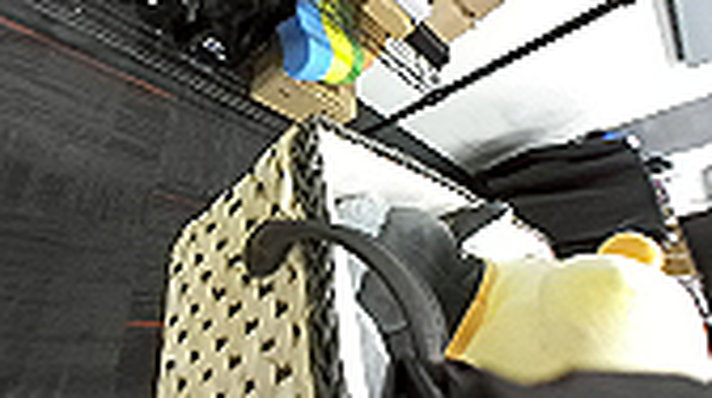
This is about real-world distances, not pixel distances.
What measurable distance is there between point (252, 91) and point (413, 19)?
46.3 cm

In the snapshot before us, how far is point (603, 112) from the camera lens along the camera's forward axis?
1733mm

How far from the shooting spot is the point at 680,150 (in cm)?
199.8

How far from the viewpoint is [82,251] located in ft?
2.75

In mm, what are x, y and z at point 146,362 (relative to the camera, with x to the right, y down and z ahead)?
(-472, 351, 871)

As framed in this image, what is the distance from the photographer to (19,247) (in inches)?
29.84

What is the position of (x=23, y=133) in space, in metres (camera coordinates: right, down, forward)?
(-0.708, -0.165, 0.815)

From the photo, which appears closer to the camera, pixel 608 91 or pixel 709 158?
pixel 608 91

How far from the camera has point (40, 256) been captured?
778 mm

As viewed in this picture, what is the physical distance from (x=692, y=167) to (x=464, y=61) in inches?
70.08

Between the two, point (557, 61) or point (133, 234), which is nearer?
point (133, 234)

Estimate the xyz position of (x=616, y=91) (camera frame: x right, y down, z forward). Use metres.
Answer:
(1.127, -0.505, 1.604)

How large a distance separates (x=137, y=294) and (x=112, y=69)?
59.5 cm

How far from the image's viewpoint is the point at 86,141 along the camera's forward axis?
0.91 meters

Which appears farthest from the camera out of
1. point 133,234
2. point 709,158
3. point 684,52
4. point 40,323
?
point 709,158

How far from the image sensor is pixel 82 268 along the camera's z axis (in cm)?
82.9

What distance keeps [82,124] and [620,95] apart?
1.97 meters

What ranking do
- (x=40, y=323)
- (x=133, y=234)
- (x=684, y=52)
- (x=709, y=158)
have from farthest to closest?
(x=709, y=158) → (x=684, y=52) → (x=133, y=234) → (x=40, y=323)

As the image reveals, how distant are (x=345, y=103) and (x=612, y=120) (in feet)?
4.71

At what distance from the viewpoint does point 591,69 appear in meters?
1.49

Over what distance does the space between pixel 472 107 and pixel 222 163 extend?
1.14 m

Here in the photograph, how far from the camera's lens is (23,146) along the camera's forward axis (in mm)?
809

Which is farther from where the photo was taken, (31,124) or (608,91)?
(608,91)
